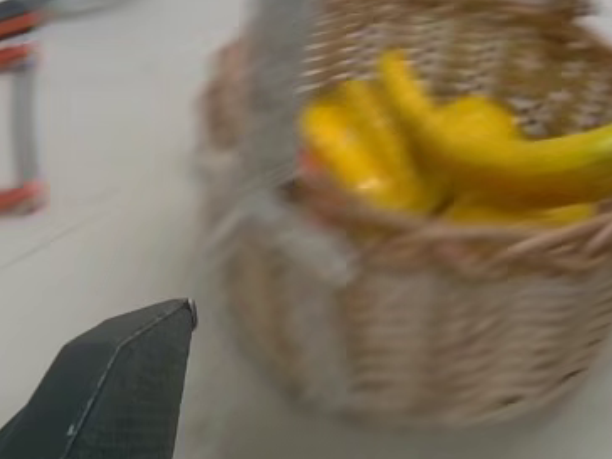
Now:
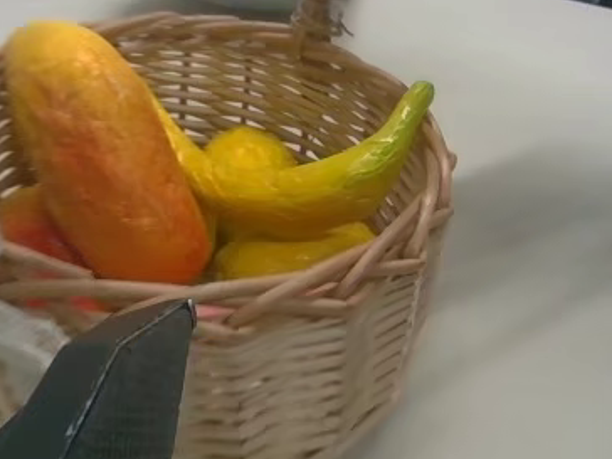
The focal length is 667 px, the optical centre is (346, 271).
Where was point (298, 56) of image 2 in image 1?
[541, 32]
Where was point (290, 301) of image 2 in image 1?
[534, 255]
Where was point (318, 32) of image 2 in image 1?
[567, 11]
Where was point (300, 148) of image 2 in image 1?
[527, 121]
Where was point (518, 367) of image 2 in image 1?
out of view
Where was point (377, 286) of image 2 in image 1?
out of view
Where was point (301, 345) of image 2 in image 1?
[536, 296]
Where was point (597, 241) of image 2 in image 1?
out of view
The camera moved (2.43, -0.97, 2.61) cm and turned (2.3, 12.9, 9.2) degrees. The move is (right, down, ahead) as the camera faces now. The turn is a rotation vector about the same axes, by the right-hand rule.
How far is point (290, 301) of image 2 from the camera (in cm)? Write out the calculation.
In image 1: (534, 255)
Lens distortion: small
With the camera's turn undone = (534, 255) rotated by (-2.3, -12.9, -9.2) degrees = (377, 265)
Disparity in x = 377 - 290 = 87 px
Pixels from centre = 377 - 346 = 31 px
Depth = (focal length * move right - pixels from centre * move ahead) / disparity = (667 * 2.43 - 31 * 2.61) / 87 = (1620.81 - 80.91) / 87 = 1539.9 / 87 = 17.7 cm
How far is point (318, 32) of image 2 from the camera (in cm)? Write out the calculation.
In image 1: (567, 11)
Lens distortion: small
With the camera's turn undone = (567, 11) rotated by (-2.3, -12.9, -9.2) degrees = (369, 33)
Disparity in x = 369 - 318 = 51 px
Pixels from centre = 369 - 346 = 23 px
Depth = (focal length * move right - pixels from centre * move ahead) / disparity = (667 * 2.43 - 23 * 2.61) / 51 = (1620.81 - 60.03) / 51 = 1560.78 / 51 = 30.6 cm
